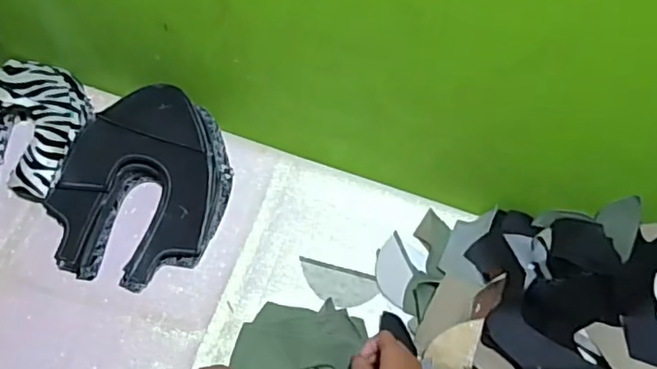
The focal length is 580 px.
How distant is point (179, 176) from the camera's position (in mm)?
695

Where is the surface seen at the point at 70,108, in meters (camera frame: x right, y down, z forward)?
(-0.334, -0.099, 0.743)

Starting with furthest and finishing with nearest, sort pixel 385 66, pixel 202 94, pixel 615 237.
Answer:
pixel 202 94, pixel 615 237, pixel 385 66

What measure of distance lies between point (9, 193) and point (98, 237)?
0.138 m

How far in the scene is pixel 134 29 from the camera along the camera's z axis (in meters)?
0.702

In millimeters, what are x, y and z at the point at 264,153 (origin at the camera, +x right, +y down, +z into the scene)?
(-89, -43, 808)

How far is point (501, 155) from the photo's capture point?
67.6cm

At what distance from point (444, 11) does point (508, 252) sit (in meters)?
0.317

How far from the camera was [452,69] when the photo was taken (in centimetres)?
59.4

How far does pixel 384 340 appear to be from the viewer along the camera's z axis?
1.993 ft

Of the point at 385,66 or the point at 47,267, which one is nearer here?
the point at 385,66

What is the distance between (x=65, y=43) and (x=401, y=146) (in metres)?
0.465

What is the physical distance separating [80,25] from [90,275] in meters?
0.317

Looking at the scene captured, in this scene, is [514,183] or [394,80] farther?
[514,183]

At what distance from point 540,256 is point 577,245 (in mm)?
45

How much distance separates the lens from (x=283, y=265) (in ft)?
2.376

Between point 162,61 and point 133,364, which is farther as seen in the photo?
point 162,61

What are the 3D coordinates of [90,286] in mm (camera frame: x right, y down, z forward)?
(-284, 122, 683)

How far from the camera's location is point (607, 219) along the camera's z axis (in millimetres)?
689

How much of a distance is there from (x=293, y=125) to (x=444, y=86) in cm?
20.4

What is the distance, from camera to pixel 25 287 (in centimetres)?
68.0

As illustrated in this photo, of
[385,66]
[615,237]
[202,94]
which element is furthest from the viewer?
[202,94]

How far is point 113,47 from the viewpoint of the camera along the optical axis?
0.743m
